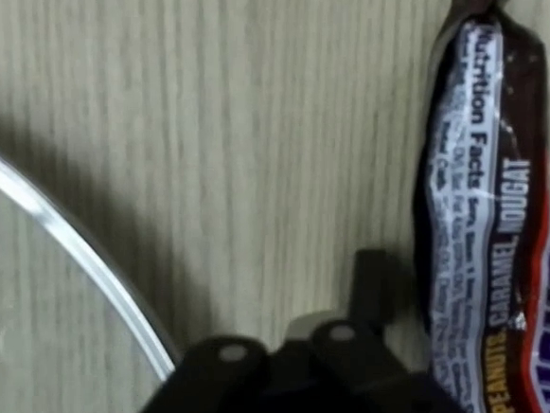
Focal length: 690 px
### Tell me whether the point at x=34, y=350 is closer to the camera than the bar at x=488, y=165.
no

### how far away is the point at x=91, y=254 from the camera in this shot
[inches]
6.5 in

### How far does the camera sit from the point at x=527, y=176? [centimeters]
13.5 cm

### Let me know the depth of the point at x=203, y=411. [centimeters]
10.3 cm

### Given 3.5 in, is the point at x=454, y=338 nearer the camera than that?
no

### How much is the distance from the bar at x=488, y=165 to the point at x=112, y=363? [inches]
4.1 in

